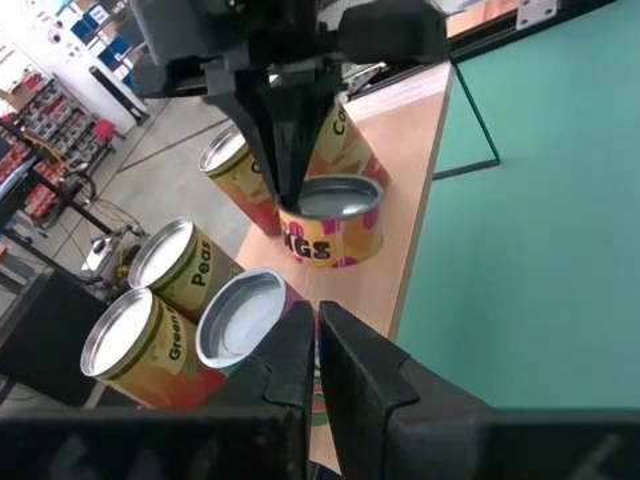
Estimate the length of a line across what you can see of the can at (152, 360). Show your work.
True span ≈ 6.0 cm
Edges: (127, 395), (185, 318)
Span in the image = √((185 - 127)² + (395 - 318)²) = 96 px
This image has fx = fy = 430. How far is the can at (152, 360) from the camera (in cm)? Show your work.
Depth = focal length · true span / span in the image = 430 · 6.0 / 96 = 26.9 cm
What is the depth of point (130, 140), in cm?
558.6
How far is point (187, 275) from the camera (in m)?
0.309
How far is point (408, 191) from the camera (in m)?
0.348
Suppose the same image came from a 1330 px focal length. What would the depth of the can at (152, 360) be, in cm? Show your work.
Depth = focal length · true span / span in the image = 1330 · 6.0 / 96 = 83.1 cm
